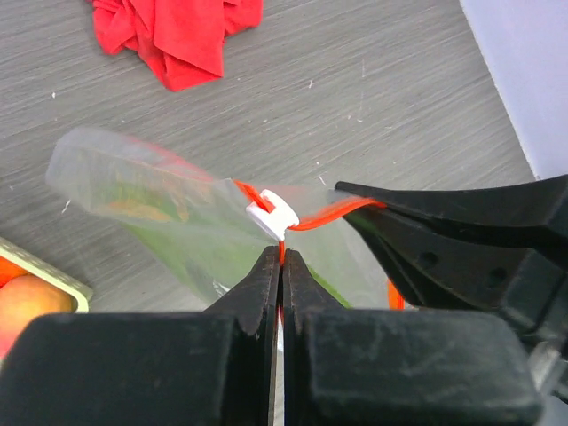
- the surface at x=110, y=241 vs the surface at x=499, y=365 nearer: the surface at x=499, y=365
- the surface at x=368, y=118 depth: 514 mm
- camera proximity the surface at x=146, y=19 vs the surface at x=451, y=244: the surface at x=451, y=244
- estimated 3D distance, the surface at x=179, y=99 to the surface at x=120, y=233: 178 mm
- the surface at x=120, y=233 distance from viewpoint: 400 mm
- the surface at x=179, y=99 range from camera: 431 mm
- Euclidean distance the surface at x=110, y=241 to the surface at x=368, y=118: 386 mm
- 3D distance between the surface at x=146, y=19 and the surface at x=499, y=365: 419 mm
